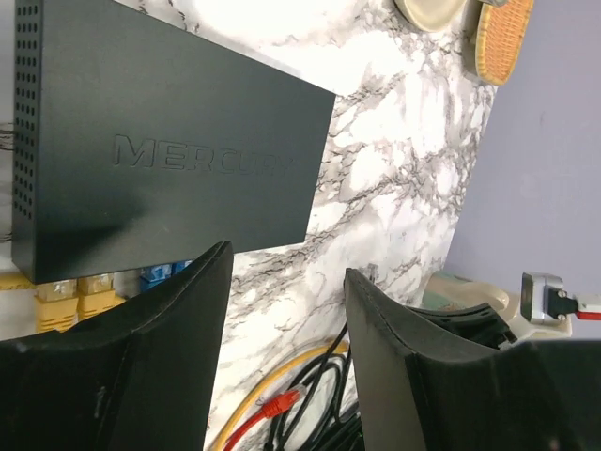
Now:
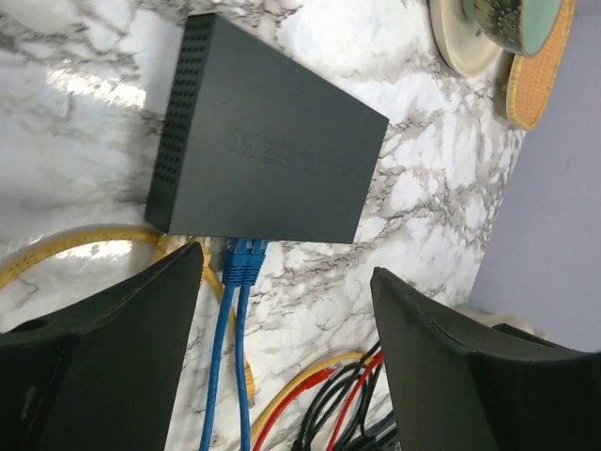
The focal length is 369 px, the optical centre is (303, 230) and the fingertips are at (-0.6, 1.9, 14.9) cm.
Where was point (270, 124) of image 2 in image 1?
[168, 121]
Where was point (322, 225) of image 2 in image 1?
[262, 230]
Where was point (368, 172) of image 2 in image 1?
[315, 158]
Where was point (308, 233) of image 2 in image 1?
[246, 242]
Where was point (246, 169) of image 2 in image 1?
[142, 183]
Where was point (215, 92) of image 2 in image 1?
[69, 88]
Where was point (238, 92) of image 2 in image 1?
[107, 85]
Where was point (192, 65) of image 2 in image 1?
[25, 51]
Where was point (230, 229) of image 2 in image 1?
[137, 259]
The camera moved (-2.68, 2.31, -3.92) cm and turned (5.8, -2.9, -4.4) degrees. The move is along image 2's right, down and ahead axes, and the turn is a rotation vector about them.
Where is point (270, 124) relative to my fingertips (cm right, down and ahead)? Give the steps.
Same point in image 1: (168, 121)
Lens distortion: small
Without the rotation = (168, 121) rotated by (-5.8, 2.9, 4.4) degrees = (199, 153)
Disparity in x = 199 - 270 = -71 px
Pixels from centre = 199 - 303 = -104 px
Depth = (focal length × move right - pixels from centre × move ahead) / disparity = (369 × (-2.68) - (-104) × (-3.92)) / (-71) = (-988.92 - 407.68) / (-71) = -1396.6 / (-71) = 19.7 cm
Right of the camera = (x - centre x) × depth / focal length = (270 - 303) × 19.7 / 369 = -1.8 cm
Down from the camera = (y - centre y) × depth / focal length = (124 - 230) × 19.7 / 369 = -5.7 cm
From the fingertips = (right, down, depth) - fingertips = (-1.8, -5.7, 19.7) - (-0.6, 1.9, 14.9) = (-1.2, -7.6, 4.8) cm
Between the fingers? no
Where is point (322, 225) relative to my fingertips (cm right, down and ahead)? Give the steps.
Same point in image 1: (262, 230)
Lens distortion: small
Without the rotation = (262, 230) rotated by (-5.8, 2.9, 4.4) degrees = (279, 265)
Disparity in x = 279 - 322 = -43 px
Pixels from centre = 279 - 303 = -24 px
Depth = (focal length × move right - pixels from centre × move ahead) / disparity = (369 × (-2.68) - (-24) × (-3.92)) / (-43) = (-988.92 - 94.08) / (-43) = -1083 / (-43) = 25.2 cm
Right of the camera = (x - centre x) × depth / focal length = (322 - 303) × 25.2 / 369 = 1.3 cm
Down from the camera = (y - centre y) × depth / focal length = (225 - 230) × 25.2 / 369 = -0.3 cm
From the fingertips = (right, down, depth) - fingertips = (1.3, -0.3, 25.2) - (-0.6, 1.9, 14.9) = (1.9, -2.2, 10.3) cm
Between the fingers? no
